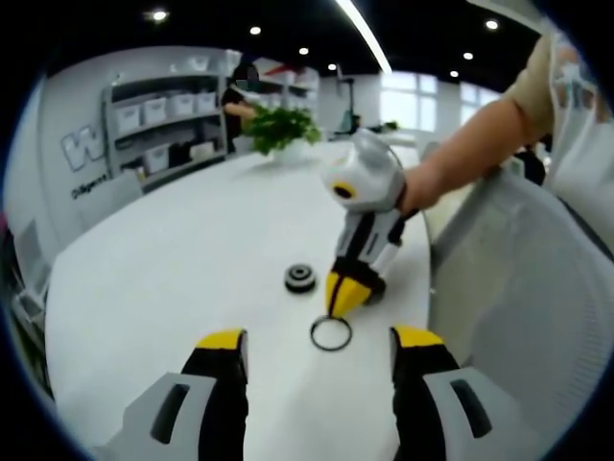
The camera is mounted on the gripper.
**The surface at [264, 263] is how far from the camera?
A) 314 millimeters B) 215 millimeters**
A

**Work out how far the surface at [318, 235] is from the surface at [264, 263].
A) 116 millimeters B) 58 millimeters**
A

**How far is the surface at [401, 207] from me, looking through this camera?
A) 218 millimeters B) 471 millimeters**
A

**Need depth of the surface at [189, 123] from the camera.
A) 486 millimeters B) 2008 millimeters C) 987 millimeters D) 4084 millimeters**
B

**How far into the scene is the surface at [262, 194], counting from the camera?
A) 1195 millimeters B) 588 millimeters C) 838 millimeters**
B

